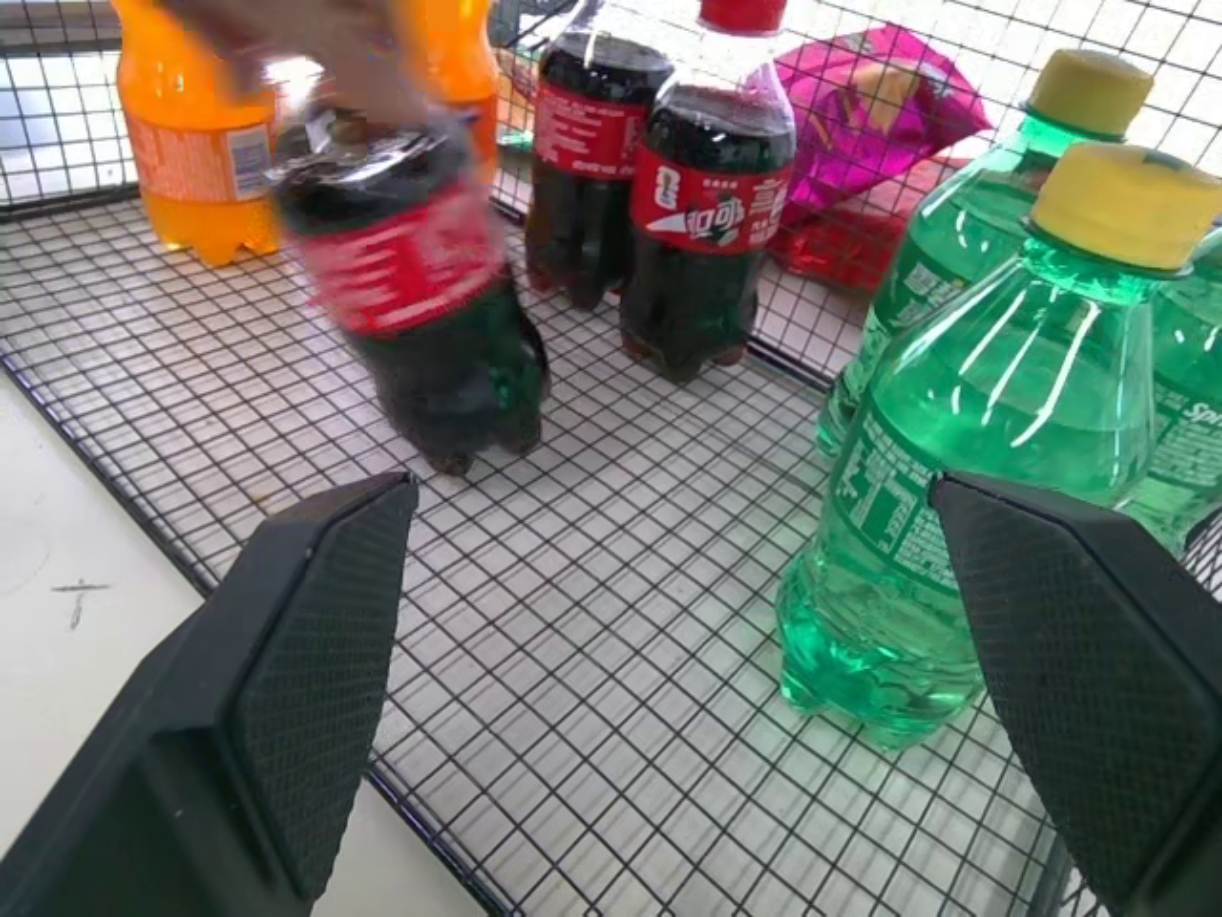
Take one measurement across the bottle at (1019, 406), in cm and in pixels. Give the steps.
True size ≈ 16.8 cm
Opposite edges: (793, 704), (1198, 172)
Apparent size = √((1198 - 793)² + (704 - 172)²) = 669 px
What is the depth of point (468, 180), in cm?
22.4
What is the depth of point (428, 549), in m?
0.264
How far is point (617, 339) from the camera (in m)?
0.376
